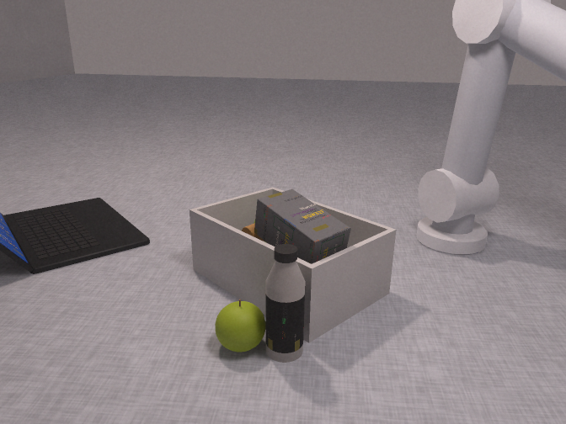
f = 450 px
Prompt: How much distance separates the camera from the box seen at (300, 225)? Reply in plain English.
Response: From the lens, the box seen at (300, 225) is about 66.2 cm away.

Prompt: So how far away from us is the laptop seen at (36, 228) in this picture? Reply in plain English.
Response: As far as I can tell, the laptop seen at (36, 228) is 99.6 cm from the camera.

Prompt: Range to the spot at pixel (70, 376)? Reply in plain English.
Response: The camera sees the spot at pixel (70, 376) at a depth of 58.5 cm.

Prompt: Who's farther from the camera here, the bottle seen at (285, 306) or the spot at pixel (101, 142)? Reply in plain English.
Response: Given the bottle seen at (285, 306) and the spot at pixel (101, 142), the farther one from the lens is the spot at pixel (101, 142).

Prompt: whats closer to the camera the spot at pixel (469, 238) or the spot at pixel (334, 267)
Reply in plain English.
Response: Comparing the spot at pixel (469, 238) with the spot at pixel (334, 267), the nearer to the camera is the spot at pixel (334, 267).

